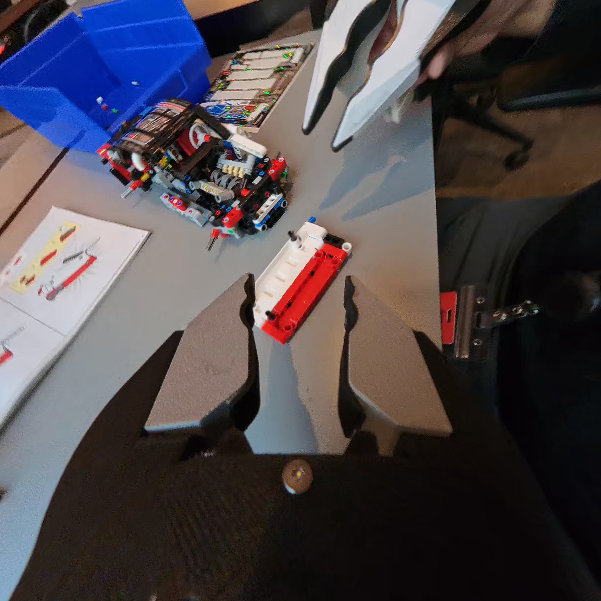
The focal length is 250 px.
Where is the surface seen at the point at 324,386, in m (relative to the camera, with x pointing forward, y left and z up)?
(0.171, -0.016, -0.058)

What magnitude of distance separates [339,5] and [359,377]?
0.753ft

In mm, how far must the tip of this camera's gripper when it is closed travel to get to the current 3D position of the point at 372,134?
210

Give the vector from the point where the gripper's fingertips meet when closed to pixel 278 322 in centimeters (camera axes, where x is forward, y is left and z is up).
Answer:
(4.2, 1.7, -3.2)

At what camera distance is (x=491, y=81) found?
1.051 metres

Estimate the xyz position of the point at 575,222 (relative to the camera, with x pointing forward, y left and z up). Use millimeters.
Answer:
(181, -197, 56)

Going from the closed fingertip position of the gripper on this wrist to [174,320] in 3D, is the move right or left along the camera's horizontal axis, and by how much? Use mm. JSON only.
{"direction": "left", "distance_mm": 113}

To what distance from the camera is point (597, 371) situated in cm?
13.7

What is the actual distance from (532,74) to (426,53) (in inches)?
9.31

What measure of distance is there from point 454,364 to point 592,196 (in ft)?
0.514

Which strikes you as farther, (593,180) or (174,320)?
(593,180)

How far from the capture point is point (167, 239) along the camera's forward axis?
0.276 meters

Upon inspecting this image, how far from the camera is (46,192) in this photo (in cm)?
39.4

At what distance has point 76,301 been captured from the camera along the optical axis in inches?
10.44

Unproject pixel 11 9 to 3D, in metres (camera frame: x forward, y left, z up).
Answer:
(1.207, 1.385, 1.393)

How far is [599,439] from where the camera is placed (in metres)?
0.134

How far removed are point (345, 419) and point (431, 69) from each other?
22.6cm

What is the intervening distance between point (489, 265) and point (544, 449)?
6.12 inches

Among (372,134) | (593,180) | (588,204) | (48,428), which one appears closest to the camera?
(588,204)

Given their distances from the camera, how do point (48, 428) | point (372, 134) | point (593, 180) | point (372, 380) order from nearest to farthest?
point (372, 380), point (48, 428), point (372, 134), point (593, 180)

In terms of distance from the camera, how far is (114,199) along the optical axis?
1.110ft

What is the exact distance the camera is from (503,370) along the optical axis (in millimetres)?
198

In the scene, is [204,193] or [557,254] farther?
[204,193]

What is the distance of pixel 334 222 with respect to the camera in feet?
0.753

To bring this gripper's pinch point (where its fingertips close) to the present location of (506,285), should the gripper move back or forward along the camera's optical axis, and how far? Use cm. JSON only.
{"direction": "forward", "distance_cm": 7.1}

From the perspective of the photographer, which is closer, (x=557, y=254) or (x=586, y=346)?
(x=586, y=346)

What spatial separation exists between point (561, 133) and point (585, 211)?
1308 mm
